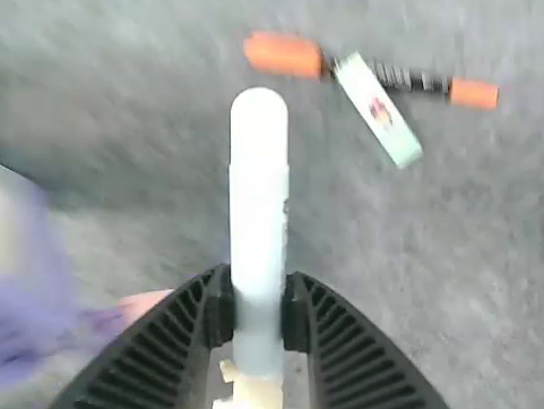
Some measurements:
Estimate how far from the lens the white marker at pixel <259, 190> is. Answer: About 0.119 m from the camera.
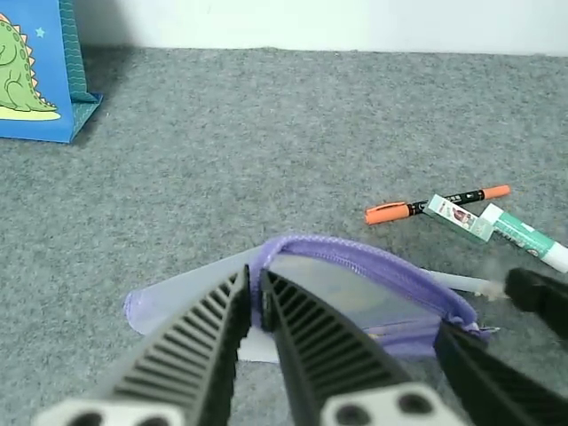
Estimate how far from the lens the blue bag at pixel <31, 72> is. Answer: About 0.304 m from the camera.
